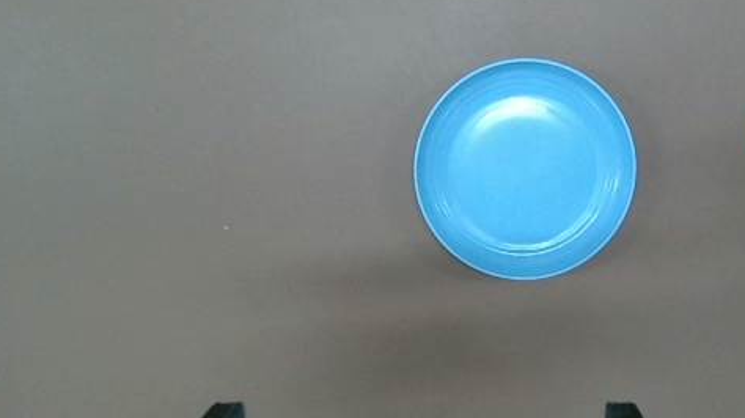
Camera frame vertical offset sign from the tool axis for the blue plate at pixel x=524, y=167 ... up
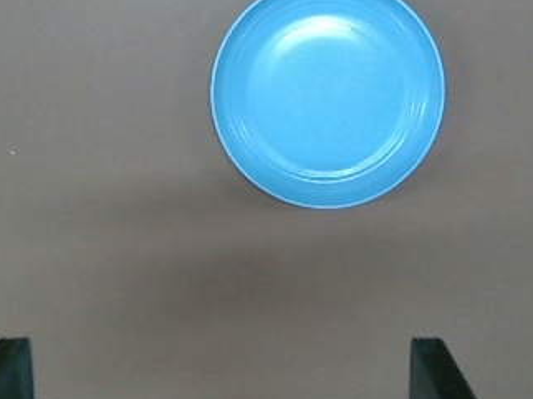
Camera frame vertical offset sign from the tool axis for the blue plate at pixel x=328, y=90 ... up
